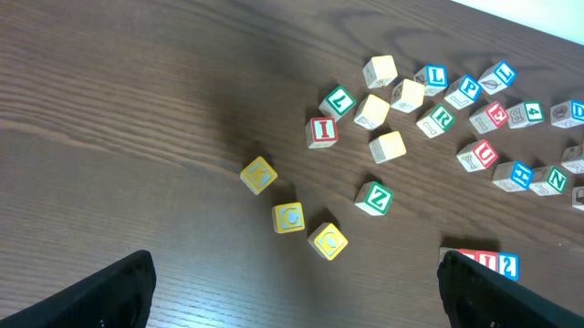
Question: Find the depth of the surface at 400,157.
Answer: It's about 0.396 m away.

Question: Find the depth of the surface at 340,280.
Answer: It's about 0.351 m away.

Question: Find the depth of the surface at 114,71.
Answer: It's about 0.346 m away.

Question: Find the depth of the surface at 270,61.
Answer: It's about 0.386 m away.

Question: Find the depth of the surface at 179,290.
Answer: It's about 0.316 m away.

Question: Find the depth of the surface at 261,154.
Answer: It's about 0.361 m away.

